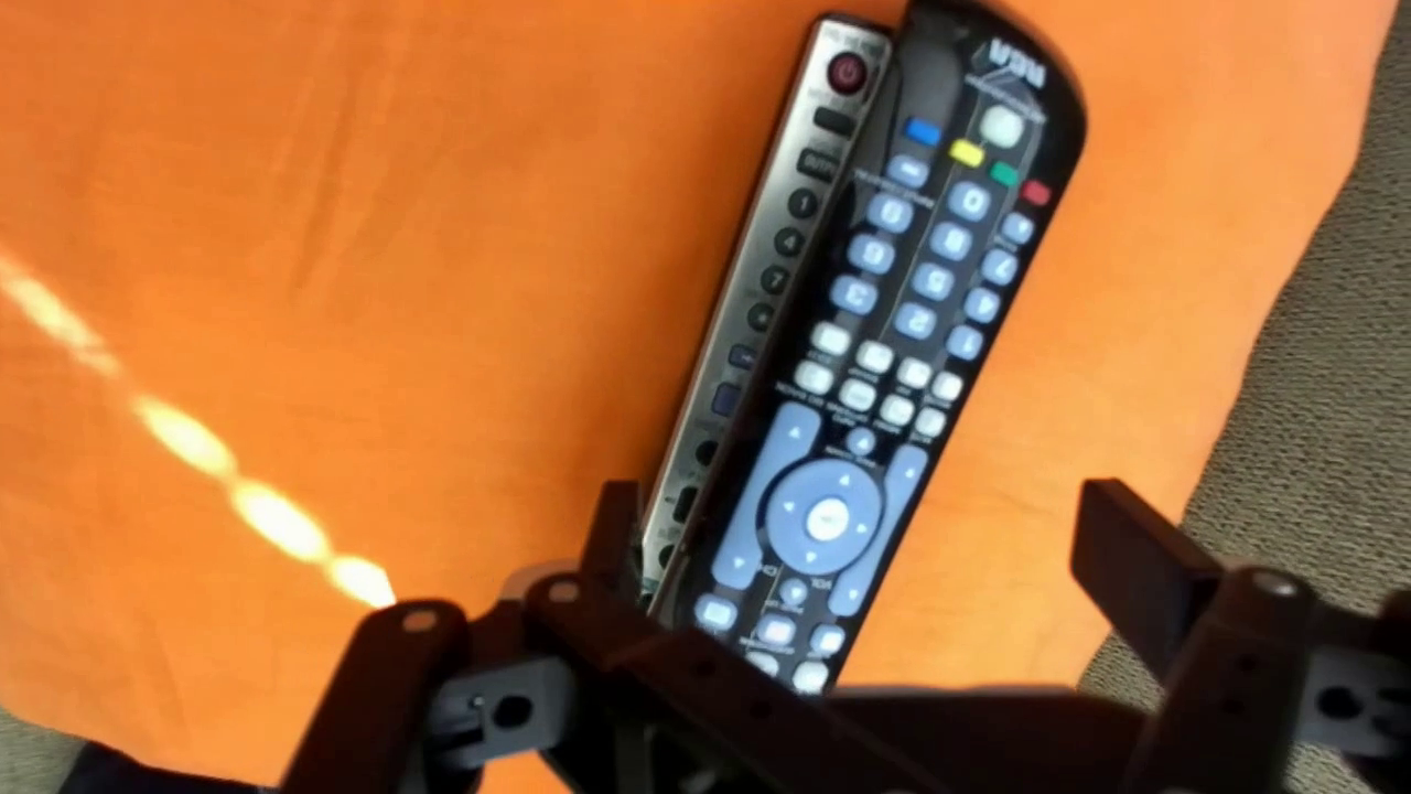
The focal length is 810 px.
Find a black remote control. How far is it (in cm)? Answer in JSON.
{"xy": [967, 147], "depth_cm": 15.7}
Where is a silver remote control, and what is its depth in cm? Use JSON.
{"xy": [850, 42], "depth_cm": 16.7}
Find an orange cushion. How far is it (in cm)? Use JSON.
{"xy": [369, 211], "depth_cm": 17.0}
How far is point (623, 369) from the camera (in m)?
0.190
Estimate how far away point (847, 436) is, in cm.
16.9
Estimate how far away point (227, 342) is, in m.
0.176
